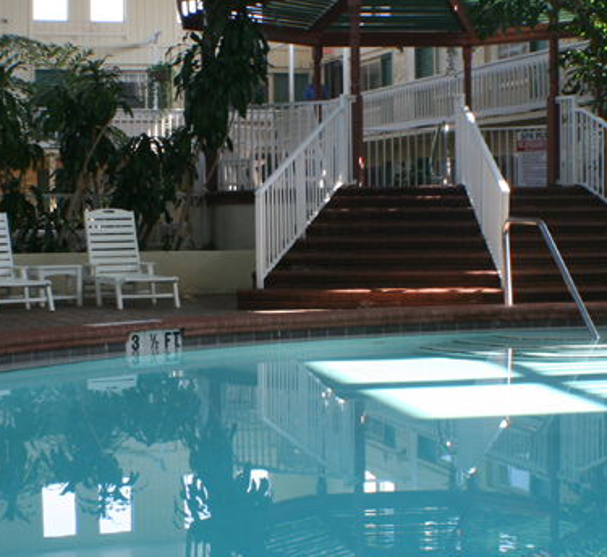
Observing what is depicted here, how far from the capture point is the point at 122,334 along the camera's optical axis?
9424mm

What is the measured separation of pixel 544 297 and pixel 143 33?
1965 centimetres

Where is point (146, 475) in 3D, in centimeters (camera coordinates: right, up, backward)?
(-75, -95, -548)

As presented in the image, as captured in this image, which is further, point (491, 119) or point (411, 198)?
point (491, 119)

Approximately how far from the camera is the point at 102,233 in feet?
42.4

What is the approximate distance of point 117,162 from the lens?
14.3 m

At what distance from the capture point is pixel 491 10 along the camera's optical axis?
44.6ft

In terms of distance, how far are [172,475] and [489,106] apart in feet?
48.1

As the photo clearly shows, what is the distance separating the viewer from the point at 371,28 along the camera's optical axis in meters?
17.4

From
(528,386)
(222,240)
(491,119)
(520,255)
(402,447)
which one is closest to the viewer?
(402,447)

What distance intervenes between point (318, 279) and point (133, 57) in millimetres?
18369

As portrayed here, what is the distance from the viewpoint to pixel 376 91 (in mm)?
22087

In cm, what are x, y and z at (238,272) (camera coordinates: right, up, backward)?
(-81, 7, -1405)

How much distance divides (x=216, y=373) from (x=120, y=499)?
3691 mm

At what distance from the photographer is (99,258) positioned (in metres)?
12.7

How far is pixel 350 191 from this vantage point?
45.2 feet

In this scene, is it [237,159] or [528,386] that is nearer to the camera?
[528,386]

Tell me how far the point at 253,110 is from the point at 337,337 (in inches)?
213

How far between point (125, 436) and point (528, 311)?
534cm

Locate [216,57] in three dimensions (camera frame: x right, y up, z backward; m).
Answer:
(-1.07, 2.71, -13.71)

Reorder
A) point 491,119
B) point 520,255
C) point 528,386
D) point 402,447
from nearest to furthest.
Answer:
point 402,447
point 528,386
point 520,255
point 491,119

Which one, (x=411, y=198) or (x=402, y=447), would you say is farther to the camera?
(x=411, y=198)

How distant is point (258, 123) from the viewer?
15028 mm
